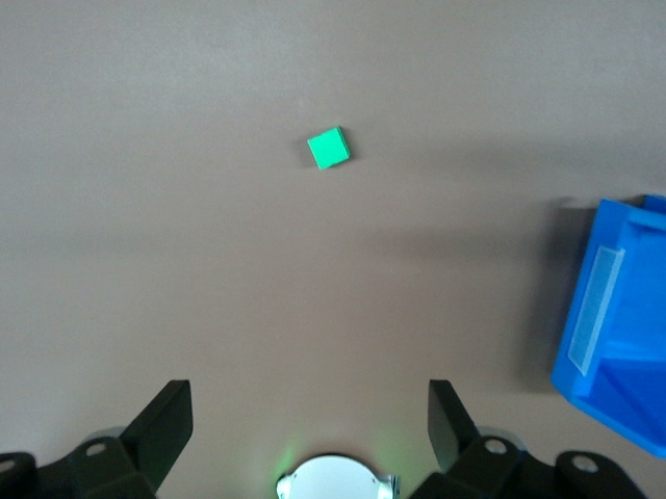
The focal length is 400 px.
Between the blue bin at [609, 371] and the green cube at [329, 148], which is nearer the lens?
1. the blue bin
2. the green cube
2.
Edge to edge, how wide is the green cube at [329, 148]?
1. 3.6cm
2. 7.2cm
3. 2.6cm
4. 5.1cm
1.
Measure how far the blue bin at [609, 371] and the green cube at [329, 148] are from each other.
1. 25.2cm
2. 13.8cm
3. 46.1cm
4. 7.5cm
3.
